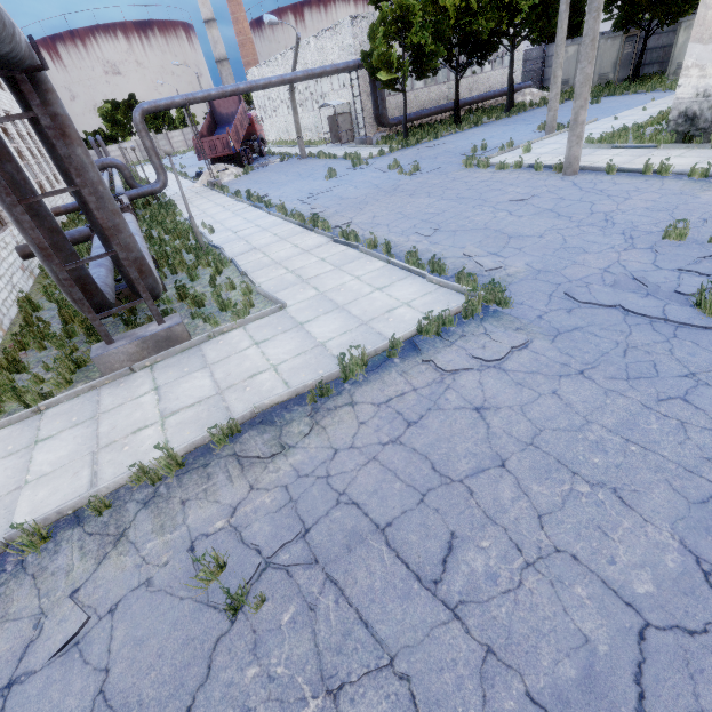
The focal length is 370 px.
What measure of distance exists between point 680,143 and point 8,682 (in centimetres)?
2091

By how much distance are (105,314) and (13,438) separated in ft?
8.52

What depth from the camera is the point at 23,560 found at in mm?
4306

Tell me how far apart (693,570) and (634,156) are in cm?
1531

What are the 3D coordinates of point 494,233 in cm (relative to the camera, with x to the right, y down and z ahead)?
(367, -325, 979)

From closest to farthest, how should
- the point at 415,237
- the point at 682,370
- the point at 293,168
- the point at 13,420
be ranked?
the point at 682,370
the point at 13,420
the point at 415,237
the point at 293,168

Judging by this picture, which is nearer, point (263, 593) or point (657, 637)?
point (657, 637)

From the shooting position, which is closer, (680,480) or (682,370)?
(680,480)

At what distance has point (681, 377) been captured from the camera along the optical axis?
476 centimetres

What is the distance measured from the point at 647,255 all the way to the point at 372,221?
26.0 feet

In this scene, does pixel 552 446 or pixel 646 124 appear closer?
pixel 552 446

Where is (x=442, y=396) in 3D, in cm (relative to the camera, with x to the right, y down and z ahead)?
(125, 58, 527)

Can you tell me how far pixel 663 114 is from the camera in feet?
54.3

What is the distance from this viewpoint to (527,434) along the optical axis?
176 inches

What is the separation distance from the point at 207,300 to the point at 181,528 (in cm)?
675

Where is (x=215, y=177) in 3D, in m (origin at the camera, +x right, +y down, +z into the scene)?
(-9.84, -12.45, 25.58)

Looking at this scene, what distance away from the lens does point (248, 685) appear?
9.78ft

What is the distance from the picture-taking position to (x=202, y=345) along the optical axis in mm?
7744

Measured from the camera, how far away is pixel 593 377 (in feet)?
16.5

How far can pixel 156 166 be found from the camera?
22.7 m

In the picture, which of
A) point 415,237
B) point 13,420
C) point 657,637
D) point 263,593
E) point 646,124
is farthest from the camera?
point 646,124

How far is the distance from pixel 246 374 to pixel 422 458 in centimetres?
364

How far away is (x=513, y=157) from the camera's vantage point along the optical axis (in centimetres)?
1657
